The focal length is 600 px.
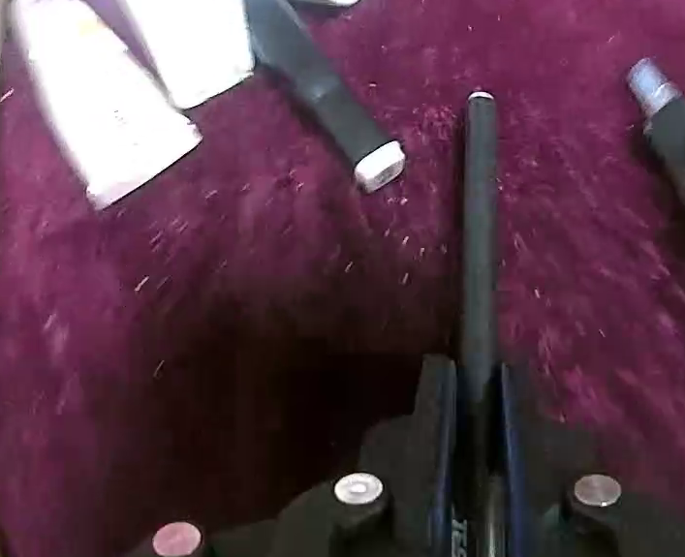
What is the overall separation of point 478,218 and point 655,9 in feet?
0.466

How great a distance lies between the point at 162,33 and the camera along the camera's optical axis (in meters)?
0.154

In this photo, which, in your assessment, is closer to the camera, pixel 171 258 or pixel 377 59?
pixel 171 258

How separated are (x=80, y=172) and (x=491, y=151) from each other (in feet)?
0.406

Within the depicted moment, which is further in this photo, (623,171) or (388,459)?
(623,171)

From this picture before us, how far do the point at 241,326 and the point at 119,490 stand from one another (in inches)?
2.07

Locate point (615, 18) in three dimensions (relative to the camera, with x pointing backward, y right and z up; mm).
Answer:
(-198, 103, 101)

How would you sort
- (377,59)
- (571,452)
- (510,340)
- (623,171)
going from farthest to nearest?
(377,59) > (623,171) > (510,340) > (571,452)

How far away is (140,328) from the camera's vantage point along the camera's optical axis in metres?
0.151

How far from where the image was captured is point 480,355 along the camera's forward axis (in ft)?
0.418

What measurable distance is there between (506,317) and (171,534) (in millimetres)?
101

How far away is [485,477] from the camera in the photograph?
0.111 meters

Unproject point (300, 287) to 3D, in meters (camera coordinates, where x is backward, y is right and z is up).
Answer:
(-0.155, -0.011, -0.002)

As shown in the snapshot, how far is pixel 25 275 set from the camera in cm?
15.8

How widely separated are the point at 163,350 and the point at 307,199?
57 mm

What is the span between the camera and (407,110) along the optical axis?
0.178m

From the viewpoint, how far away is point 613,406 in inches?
5.40

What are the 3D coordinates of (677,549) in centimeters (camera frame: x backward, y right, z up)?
(-6.4, 4.1, -3.7)

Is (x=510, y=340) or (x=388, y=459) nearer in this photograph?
(x=388, y=459)

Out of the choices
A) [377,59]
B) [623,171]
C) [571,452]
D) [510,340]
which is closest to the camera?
[571,452]

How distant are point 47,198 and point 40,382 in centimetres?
5.7

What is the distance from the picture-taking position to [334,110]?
0.515 feet

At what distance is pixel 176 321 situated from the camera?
152 millimetres
